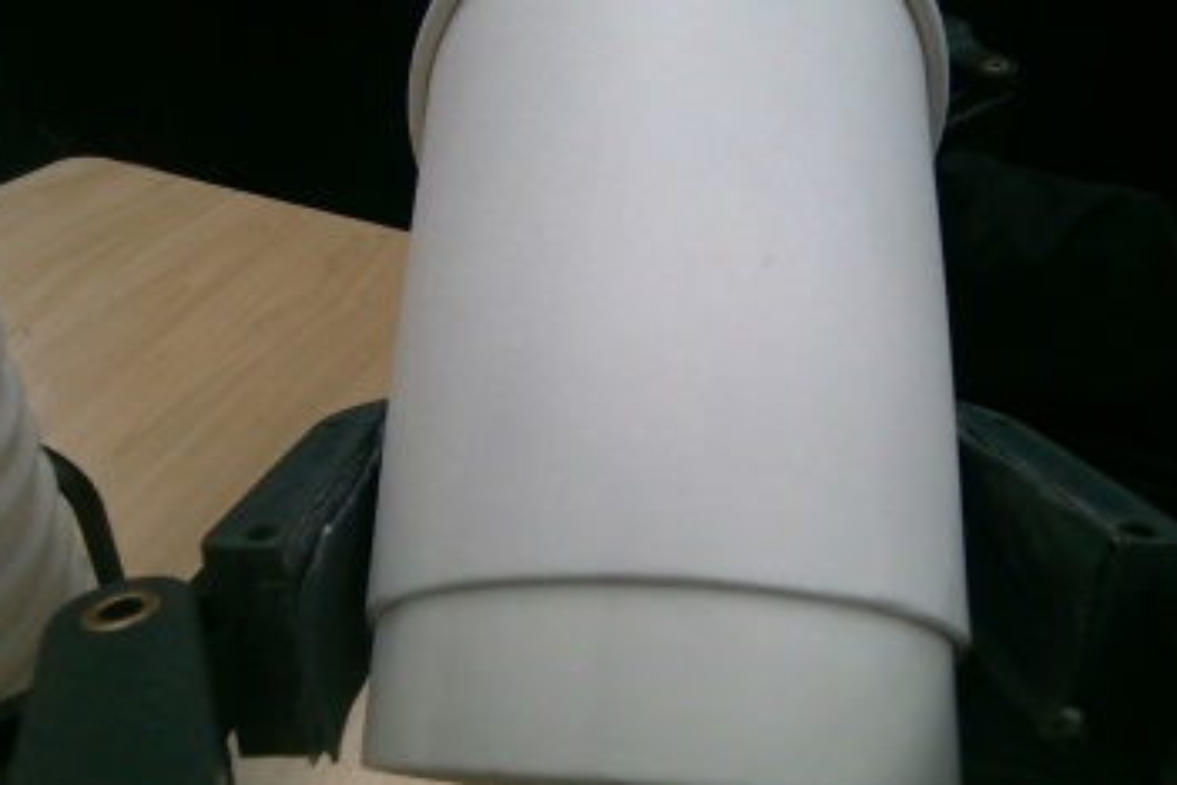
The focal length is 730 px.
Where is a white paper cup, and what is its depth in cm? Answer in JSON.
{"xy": [668, 612], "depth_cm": 5.7}
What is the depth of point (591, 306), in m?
0.061
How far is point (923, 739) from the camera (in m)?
0.062
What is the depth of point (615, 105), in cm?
6.4
